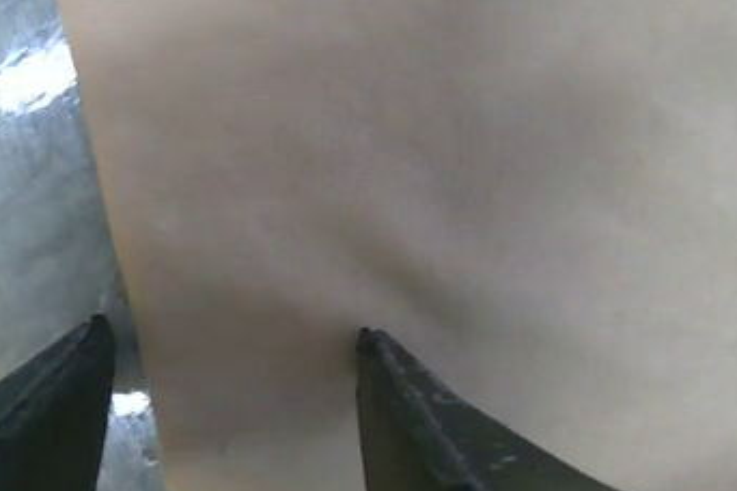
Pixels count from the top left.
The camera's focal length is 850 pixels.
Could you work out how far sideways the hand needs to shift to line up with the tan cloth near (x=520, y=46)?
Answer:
4.7 centimeters to the right
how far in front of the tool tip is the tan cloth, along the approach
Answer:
roughly 3.1 centimeters
